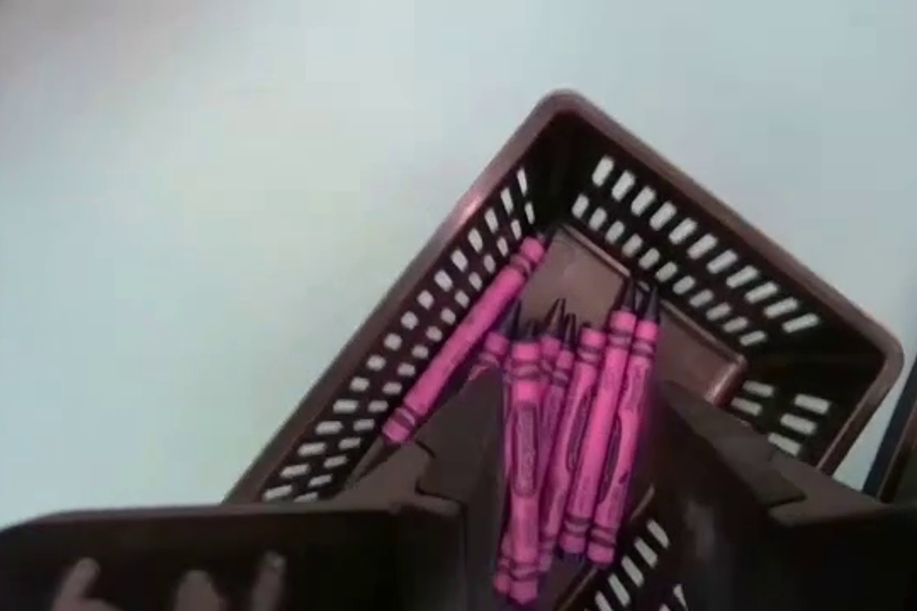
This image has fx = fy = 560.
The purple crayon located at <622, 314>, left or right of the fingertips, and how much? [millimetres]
19 millimetres right
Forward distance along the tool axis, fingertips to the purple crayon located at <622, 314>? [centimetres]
7 centimetres
